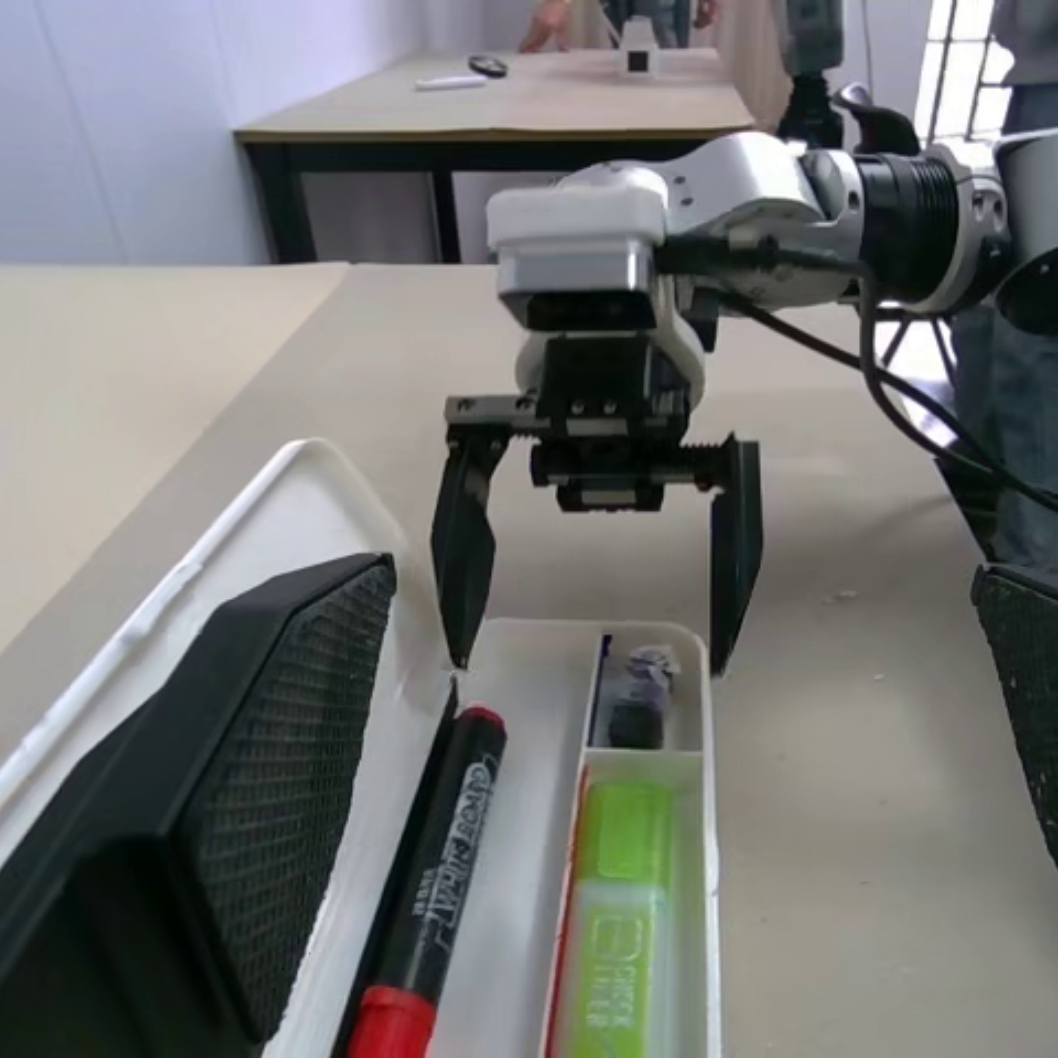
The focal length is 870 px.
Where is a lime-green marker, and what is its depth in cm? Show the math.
Pixel: (618, 931)
Opposite edges: (572, 918), (667, 922)
Apparent size = √((667 - 572)² + (922 - 918)²) = 95 px
Actual size ≈ 2.4 cm
Distance from the camera = focal length × actual size / apparent size = 870 × 2.4 / 95 = 22.0 cm
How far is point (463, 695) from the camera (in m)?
0.294
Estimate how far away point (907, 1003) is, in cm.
20.9
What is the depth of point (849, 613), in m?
0.333
